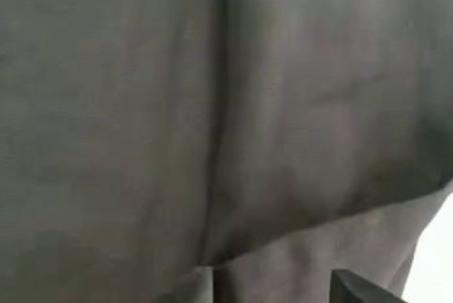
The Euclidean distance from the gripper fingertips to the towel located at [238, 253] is 0.016 m.
